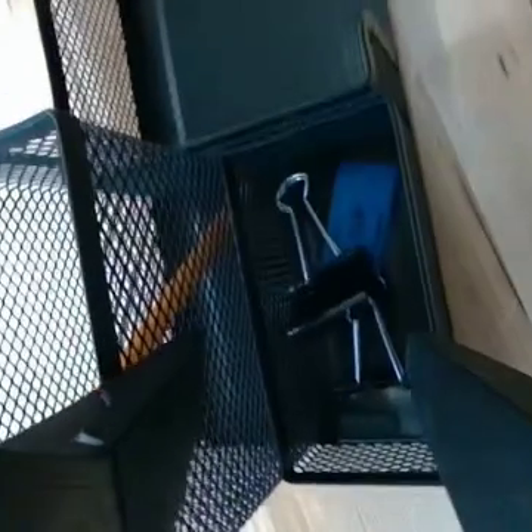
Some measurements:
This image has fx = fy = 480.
What's the camera's distance to the black binder clip located at (331, 288) in inches?
6.5 inches

Do we move right or left to line up with the black binder clip located at (331, 288)?
right

